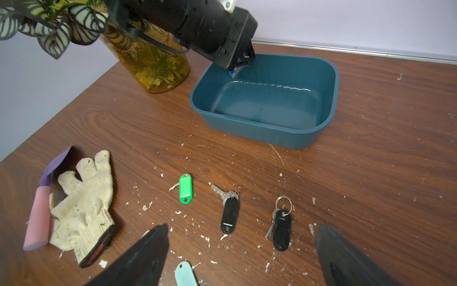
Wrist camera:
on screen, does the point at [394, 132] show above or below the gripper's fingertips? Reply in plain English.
The point at [394, 132] appears above the gripper's fingertips in the shot.
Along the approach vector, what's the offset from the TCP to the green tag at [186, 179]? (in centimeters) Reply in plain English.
Counting only the direction the gripper points, the green tag at [186, 179] is ahead of the jaw tips by 17 centimeters.
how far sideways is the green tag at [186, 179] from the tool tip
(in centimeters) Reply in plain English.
To line the gripper up with the green tag at [186, 179], it needs to move 9 centimeters left.
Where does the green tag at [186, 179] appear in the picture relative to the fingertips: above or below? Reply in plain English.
The green tag at [186, 179] appears above the fingertips in the picture.
